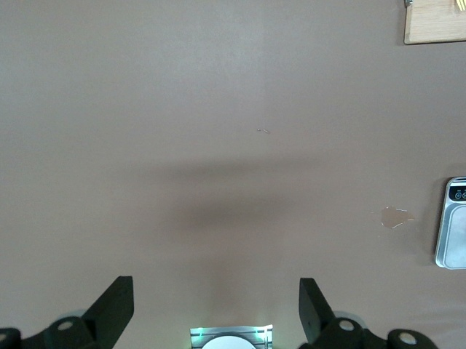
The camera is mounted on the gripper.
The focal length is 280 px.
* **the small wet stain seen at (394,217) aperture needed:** 57 mm
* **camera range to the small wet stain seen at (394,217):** 594 mm
